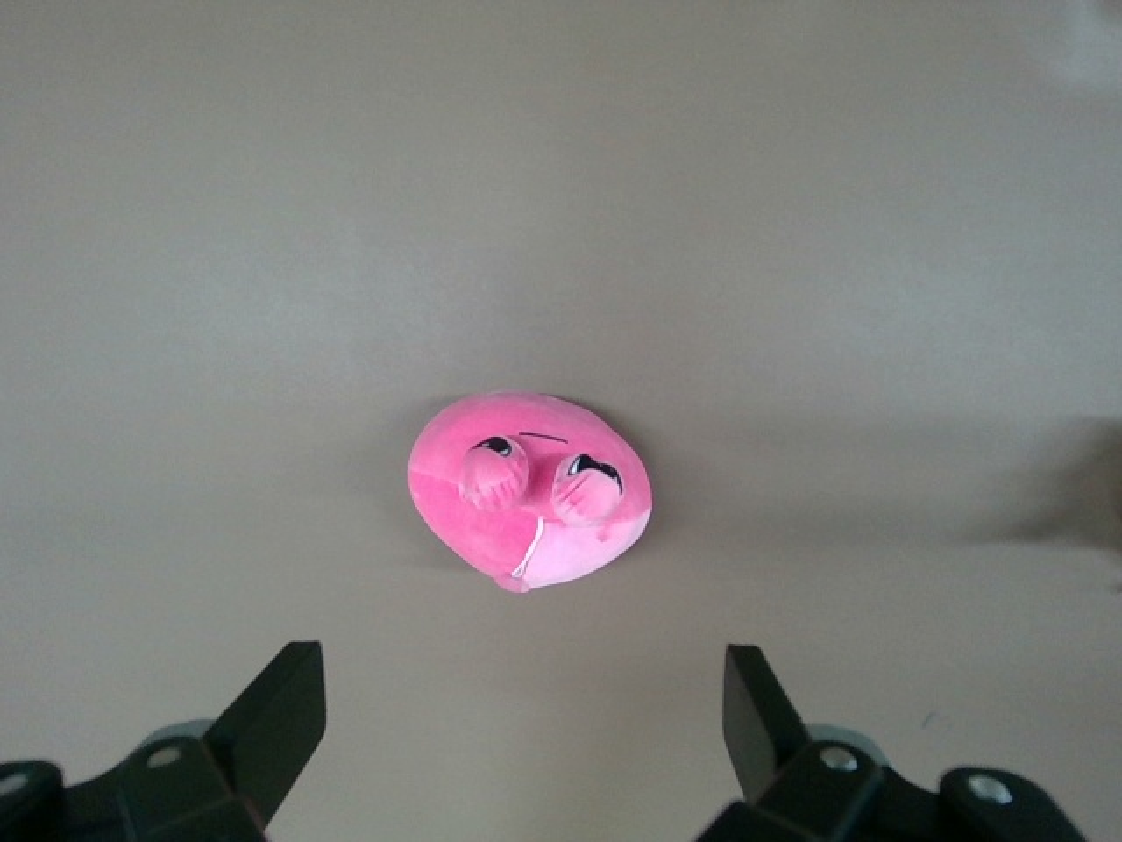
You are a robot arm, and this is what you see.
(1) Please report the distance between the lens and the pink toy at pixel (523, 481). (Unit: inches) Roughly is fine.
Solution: 17
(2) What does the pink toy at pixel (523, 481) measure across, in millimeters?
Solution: 172
